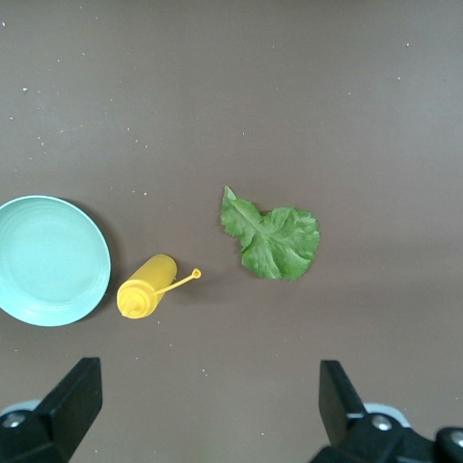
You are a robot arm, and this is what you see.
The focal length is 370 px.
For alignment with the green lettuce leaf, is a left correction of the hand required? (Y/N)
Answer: N
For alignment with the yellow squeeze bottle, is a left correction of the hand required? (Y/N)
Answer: Y
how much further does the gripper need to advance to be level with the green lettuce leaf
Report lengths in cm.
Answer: 39.4 centimeters
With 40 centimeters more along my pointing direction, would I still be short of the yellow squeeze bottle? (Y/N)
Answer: N
